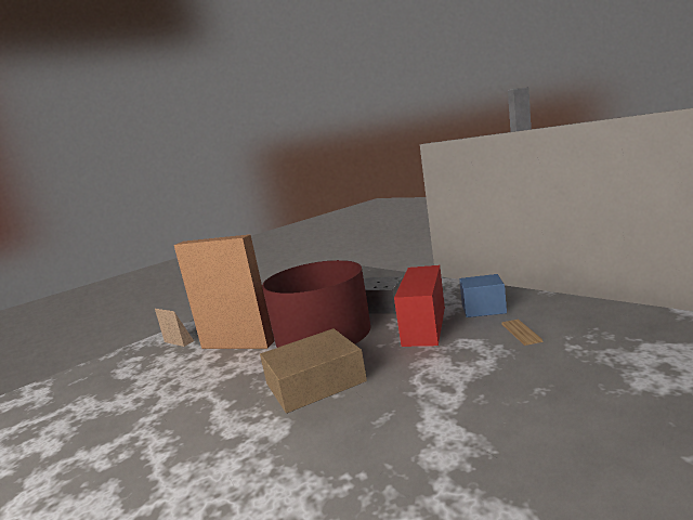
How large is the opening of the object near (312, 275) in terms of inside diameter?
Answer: 0.14 m.
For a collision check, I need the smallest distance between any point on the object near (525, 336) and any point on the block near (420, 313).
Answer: 0.08 m.
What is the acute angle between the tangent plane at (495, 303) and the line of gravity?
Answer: 0°.
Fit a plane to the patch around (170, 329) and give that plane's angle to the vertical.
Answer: 0°.
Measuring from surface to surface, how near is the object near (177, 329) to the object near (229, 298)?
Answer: 0.03 m.
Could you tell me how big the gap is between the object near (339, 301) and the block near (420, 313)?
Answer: 0.05 m.
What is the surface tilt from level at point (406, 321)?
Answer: 90°.
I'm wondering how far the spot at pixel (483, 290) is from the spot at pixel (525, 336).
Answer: 0.09 m.
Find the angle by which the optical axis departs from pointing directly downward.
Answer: 75°.
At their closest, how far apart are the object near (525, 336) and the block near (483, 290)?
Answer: 0.03 m.
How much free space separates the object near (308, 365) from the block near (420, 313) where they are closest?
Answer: 0.07 m.
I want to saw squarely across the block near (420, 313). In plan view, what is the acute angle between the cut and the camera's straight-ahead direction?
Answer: 74°.
